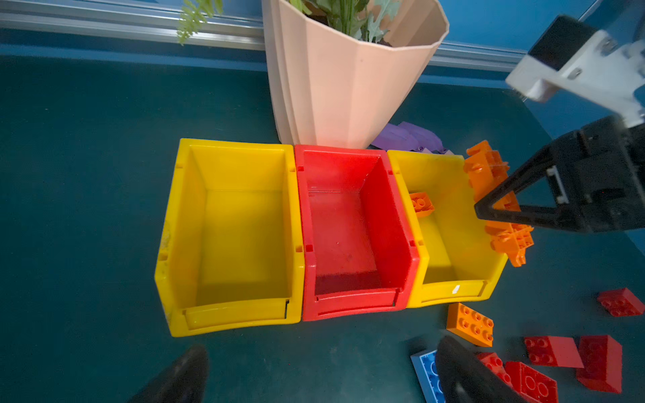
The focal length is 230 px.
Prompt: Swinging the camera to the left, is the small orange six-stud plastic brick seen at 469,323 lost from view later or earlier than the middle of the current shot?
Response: earlier

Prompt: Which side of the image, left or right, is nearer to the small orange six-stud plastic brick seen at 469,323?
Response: right

